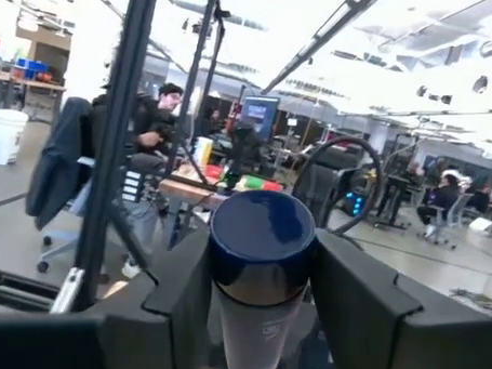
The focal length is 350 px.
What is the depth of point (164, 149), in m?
2.135
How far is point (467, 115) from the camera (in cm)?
490.9
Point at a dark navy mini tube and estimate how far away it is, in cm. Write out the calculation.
Position in the image: (262, 240)
Opposite edges: (215, 285), (306, 285)
Span in pixels = 306 - 215 = 91 px
Physical span ~ 2.5 cm
Depth = focal length * physical span / span in pixels = 350 * 2.5 / 91 = 9.6 cm
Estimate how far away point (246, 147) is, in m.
2.809
